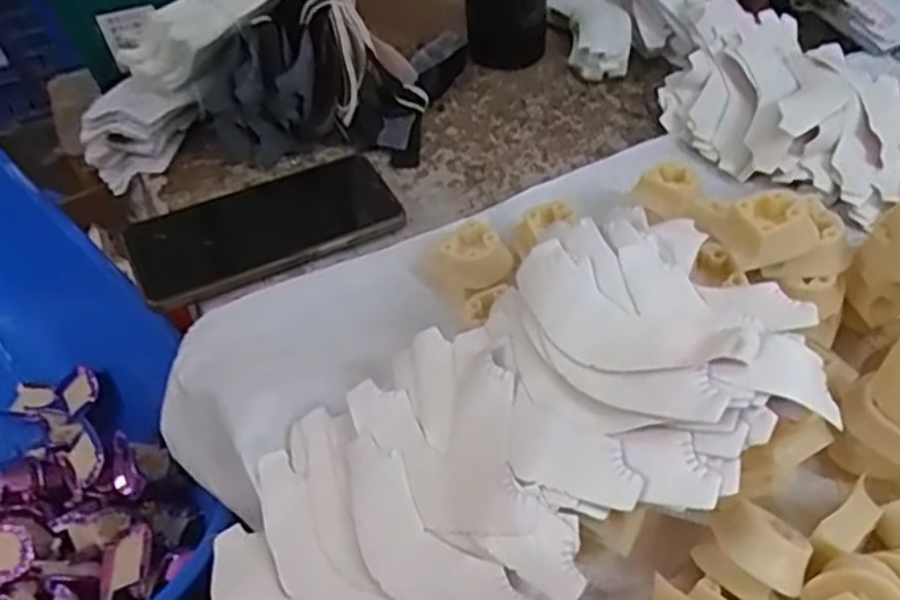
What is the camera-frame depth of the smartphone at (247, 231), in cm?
46.9
